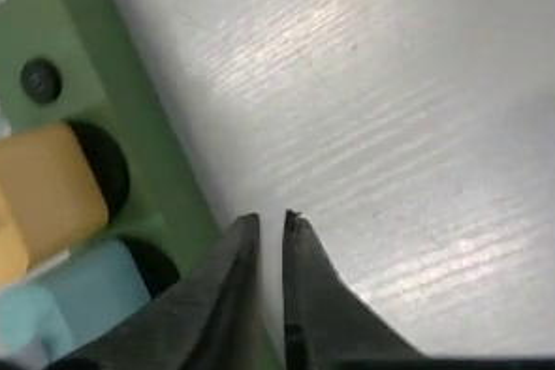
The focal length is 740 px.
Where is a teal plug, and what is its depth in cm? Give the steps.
Pixel: (63, 308)
Edge pixels: (0, 340), (138, 269)
Apparent size = √((138 − 0)² + (340 − 269)²) = 155 px
Real size ≈ 4.8 cm
Depth = focal length × real size / apparent size = 740 × 4.8 / 155 = 22.9 cm
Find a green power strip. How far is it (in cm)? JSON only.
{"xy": [66, 25], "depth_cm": 24.4}
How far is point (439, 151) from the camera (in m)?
0.240
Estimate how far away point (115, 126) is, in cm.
24.8
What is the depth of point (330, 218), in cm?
25.8
